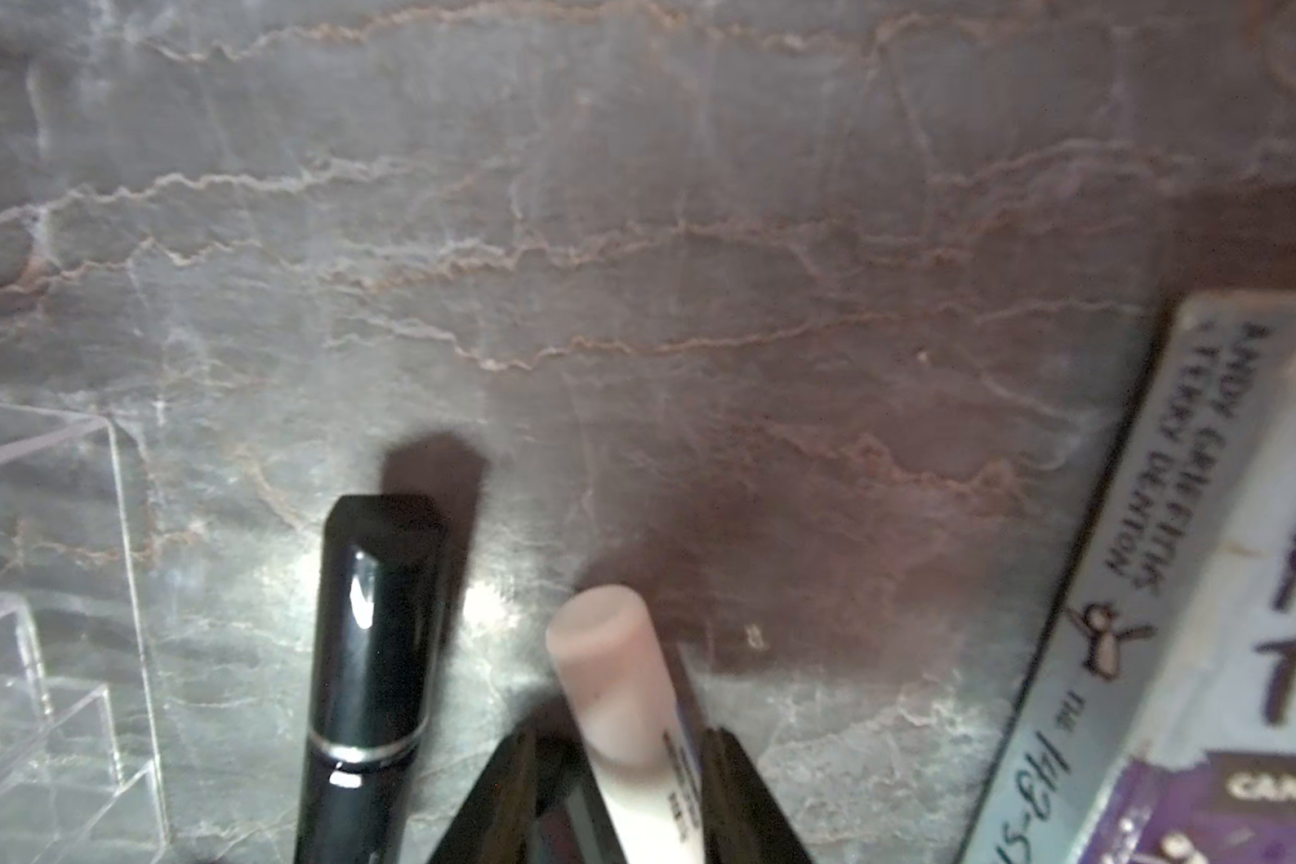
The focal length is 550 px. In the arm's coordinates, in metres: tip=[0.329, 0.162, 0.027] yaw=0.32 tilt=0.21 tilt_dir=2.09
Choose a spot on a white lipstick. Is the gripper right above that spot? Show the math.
White lipstick: at (634, 738)
Spot straight below the gripper: (613, 766)
Error right in the picture ≈ 0.004 m
Error up in the picture ≈ 0.006 m
Picture right, in the arm's axes = (cos(yaw), sin(yaw)) = (cos(0.32), sin(0.32)) = (0.949, 0.315)
Picture up, in the arm's axes = (-sin(yaw), cos(yaw)) = (-0.315, 0.949)
Move = error right × picture right + error up × picture up = 0.004 × (0.949, 0.315) + 0.006 × (-0.315, 0.949) = (0.002, 0.007) m
Goal = tip + move = (0.329, 0.162) + (0.002, 0.007) = (0.331, 0.169) m
Distance to move = √(0.002² + 0.007²) = 0.007 m
Lined up (within 0.02 m)? 0.007 < 0.02, so yes
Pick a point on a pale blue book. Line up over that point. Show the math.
Pale blue book: at (1236, 652)
Spot straight below the gripper: (613, 766)
Error right in the picture ≈ 0.093 m
Error up in the picture ≈ 0.027 m
Picture right, in the arm's axes = (cos(yaw), sin(yaw)) = (cos(0.32), sin(0.32)) = (0.949, 0.315)
Picture up, in the arm's axes = (-sin(yaw), cos(yaw)) = (-0.315, 0.949)
Move = error right × picture right + error up × picture up = 0.093 × (0.949, 0.315) + 0.027 × (-0.315, 0.949) = (0.080, 0.055) m
Goal = tip + move = (0.329, 0.162) + (0.080, 0.055) = (0.409, 0.217) m
Distance to move = √(0.080² + 0.055²) = 0.097 m
Lined up already (within 0.02 m)? 0.097 ≥ 0.02, so no
